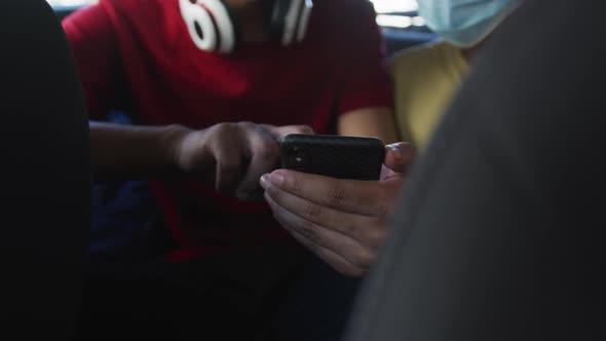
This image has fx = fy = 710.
Question: Where along the depth axis is the black smartphone @ (334, 155), counting from the camera?
1: 173.9 cm 2: 92.9 cm
Answer: 2

Question: Actual length of the black smartphone @ (334, 155), please.
1: 13.5 cm 2: 21.7 cm
Answer: 1

